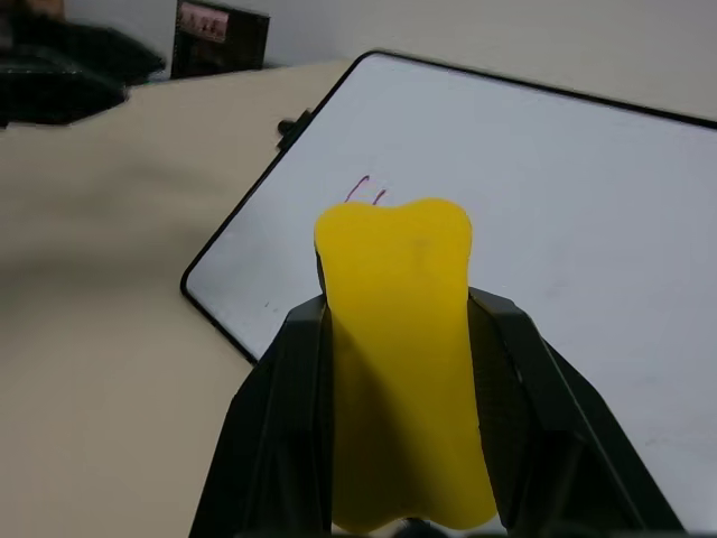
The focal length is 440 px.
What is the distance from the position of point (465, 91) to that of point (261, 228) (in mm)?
139

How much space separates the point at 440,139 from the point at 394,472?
7.61 inches

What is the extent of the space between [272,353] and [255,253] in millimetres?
186

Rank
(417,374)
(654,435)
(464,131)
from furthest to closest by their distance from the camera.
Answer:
(464,131) > (654,435) > (417,374)

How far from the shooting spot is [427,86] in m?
0.26

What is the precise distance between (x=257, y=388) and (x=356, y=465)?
0.03 m

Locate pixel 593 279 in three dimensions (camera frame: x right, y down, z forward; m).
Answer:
(0.099, 0.005, 0.182)

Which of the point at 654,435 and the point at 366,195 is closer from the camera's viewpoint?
the point at 654,435

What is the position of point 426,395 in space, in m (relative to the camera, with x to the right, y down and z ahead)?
(0.014, 0.025, 0.086)

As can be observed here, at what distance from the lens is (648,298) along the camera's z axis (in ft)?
0.56

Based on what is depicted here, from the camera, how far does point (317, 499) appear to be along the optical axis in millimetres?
65

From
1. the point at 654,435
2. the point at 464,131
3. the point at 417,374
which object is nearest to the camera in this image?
the point at 417,374

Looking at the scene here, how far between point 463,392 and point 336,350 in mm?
26

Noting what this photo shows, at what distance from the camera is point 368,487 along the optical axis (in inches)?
3.29

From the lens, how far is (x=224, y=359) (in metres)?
0.23

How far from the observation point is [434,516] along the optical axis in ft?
0.27

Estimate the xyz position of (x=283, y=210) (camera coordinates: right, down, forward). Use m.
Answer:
(-0.040, -0.034, 0.261)

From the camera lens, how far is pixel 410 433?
85 mm

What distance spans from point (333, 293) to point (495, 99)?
19.1 cm

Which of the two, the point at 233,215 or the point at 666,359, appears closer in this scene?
the point at 666,359

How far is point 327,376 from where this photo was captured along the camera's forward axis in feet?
0.26

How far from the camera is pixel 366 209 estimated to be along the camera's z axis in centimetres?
9.7

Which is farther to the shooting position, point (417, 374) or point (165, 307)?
point (165, 307)
